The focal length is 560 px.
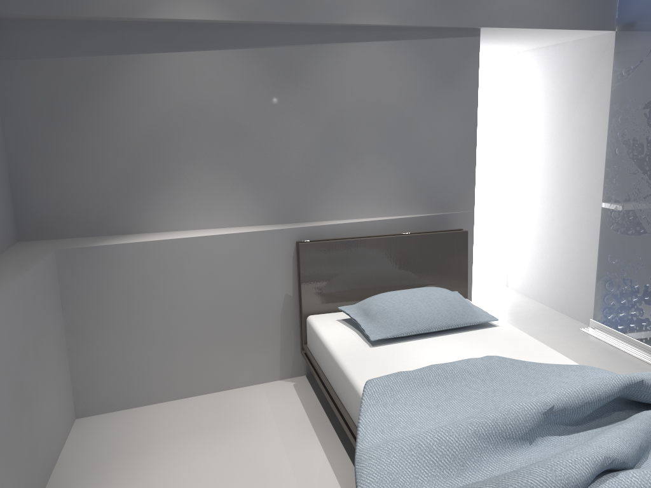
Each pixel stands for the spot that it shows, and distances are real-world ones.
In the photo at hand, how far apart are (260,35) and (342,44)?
0.46m

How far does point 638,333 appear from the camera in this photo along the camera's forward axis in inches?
141

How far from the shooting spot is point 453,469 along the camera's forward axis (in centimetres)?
164

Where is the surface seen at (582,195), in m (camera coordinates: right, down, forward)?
(1.82, -0.35, 4.01)

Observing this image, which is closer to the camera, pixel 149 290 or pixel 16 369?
pixel 16 369

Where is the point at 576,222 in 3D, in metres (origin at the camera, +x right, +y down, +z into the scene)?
(1.82, -0.16, 4.09)

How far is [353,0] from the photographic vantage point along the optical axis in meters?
3.08

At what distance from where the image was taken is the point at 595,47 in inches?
149

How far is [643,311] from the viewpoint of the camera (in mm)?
3519

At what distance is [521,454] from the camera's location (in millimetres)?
1728

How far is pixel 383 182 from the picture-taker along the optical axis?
11.1ft

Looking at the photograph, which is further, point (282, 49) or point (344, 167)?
point (344, 167)

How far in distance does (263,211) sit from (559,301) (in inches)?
98.6

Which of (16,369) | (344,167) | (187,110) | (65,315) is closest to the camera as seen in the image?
(16,369)

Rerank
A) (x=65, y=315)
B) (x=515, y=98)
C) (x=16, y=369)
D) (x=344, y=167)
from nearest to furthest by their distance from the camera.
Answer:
(x=16, y=369) < (x=65, y=315) < (x=344, y=167) < (x=515, y=98)

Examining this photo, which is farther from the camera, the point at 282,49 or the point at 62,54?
the point at 282,49

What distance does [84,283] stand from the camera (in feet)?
9.22

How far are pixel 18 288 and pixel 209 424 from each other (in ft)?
3.76

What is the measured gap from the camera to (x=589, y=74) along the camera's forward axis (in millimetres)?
3850

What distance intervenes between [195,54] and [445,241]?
175 cm

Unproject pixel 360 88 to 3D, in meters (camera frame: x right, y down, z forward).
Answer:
(0.20, -0.89, 3.24)

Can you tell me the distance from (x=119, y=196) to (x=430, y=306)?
1.74 m

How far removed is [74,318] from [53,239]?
0.46 metres
